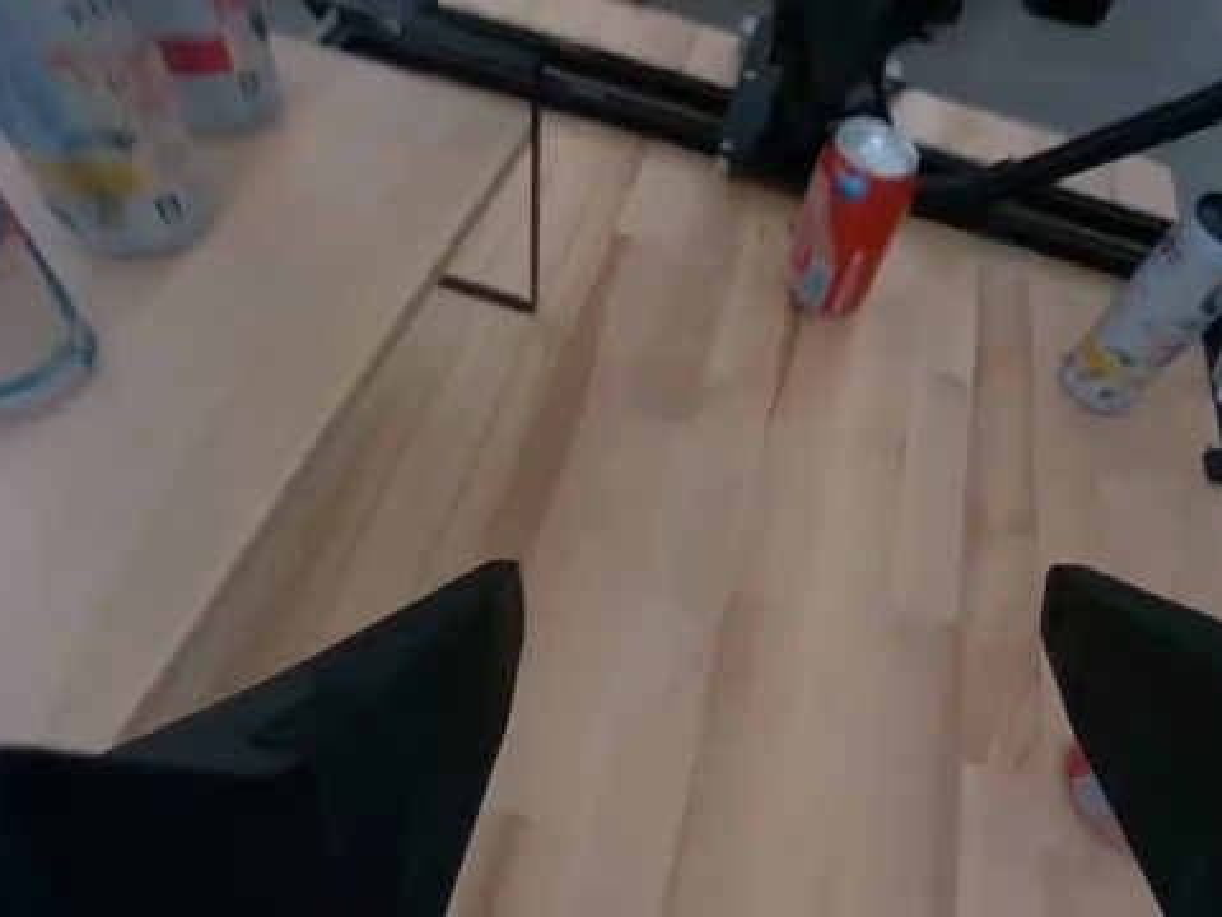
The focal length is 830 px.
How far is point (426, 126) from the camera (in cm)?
40.5
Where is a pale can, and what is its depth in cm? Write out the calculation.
Pixel: (57, 54)
Edge pixels: (19, 151), (160, 59)
Apparent size = sqrt((160 - 19)^2 + (151 - 59)^2) = 168 px
Actual size: about 5.5 cm
Distance = focal length * actual size / apparent size = 830 * 5.5 / 168 = 27.2 cm
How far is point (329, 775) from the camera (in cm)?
6.2
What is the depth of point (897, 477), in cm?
52.9
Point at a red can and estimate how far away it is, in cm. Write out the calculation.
Pixel: (861, 189)
Edge pixels: (815, 311), (886, 123)
Apparent size = sqrt((886 - 815)^2 + (311 - 123)^2) = 201 px
Actual size: about 13.0 cm
Distance = focal length * actual size / apparent size = 830 * 13.0 / 201 = 53.7 cm
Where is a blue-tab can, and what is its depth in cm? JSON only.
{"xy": [1, 340], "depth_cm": 25.5}
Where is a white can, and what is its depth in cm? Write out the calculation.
Pixel: (1200, 268)
Edge pixels: (1133, 278), (1199, 334)
Apparent size = sqrt((1199 - 1133)^2 + (334 - 278)^2) = 87 px
Actual size: about 5.4 cm
Distance = focal length * actual size / apparent size = 830 * 5.4 / 87 = 51.5 cm
